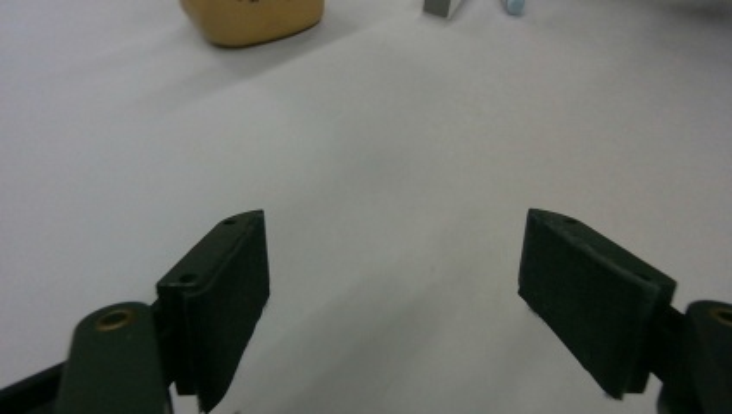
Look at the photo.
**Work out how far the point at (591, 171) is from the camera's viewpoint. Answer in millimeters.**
Somewhere near 171 millimeters.

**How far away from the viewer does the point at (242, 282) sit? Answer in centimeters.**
I'd estimate 8.1 centimeters.

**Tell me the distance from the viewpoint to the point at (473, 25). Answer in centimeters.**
24.2 centimeters, roughly.

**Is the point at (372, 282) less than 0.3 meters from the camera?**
Yep.

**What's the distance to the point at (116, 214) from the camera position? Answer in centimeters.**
I'd estimate 15.5 centimeters.

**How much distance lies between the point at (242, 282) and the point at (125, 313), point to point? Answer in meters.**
Close to 0.023 meters.

